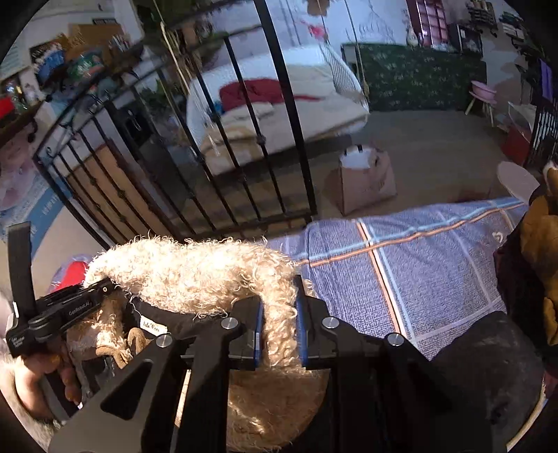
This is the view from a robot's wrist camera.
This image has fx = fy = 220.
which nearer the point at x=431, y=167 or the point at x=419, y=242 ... point at x=419, y=242
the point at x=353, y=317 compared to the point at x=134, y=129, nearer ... point at x=353, y=317
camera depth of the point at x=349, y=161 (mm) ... 898
